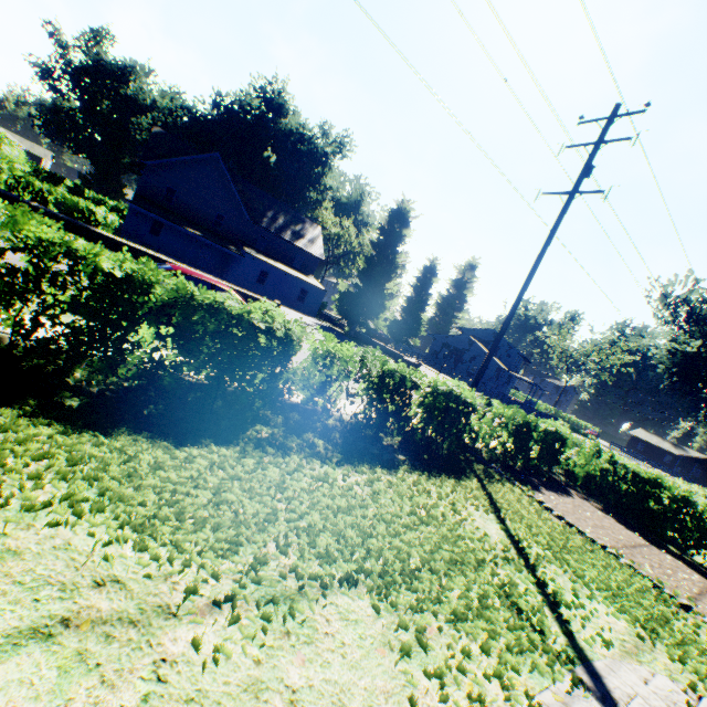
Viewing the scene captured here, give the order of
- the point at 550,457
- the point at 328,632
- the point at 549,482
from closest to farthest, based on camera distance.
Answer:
the point at 328,632
the point at 549,482
the point at 550,457

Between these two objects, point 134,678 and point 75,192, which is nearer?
point 134,678

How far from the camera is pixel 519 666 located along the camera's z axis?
3357 mm

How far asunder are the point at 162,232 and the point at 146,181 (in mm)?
4631

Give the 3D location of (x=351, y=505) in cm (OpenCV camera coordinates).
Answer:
(-2, 207, 482)

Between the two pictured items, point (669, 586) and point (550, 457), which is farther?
point (550, 457)

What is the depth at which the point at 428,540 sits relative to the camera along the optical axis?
15.8ft

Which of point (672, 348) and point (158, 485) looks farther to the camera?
point (672, 348)

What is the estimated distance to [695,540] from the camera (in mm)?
10648

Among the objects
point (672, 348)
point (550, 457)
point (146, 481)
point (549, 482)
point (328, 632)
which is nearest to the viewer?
point (328, 632)

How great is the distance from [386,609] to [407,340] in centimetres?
5418

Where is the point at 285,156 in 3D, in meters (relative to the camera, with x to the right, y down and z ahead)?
(-10.13, -29.41, 52.72)

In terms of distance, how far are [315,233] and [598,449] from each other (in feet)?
137

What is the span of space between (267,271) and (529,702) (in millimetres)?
37646

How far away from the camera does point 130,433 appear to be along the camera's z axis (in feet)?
13.6

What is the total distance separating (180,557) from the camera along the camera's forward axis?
114 inches

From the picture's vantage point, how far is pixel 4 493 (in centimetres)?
278

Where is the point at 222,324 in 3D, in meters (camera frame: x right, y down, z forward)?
(-2.07, -0.46, 5.59)

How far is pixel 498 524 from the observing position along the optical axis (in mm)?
6680

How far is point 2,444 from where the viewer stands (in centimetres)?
315

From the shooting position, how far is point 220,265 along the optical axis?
39375 mm

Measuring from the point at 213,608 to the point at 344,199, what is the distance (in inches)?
3142

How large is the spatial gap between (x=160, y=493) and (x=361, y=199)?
82082mm
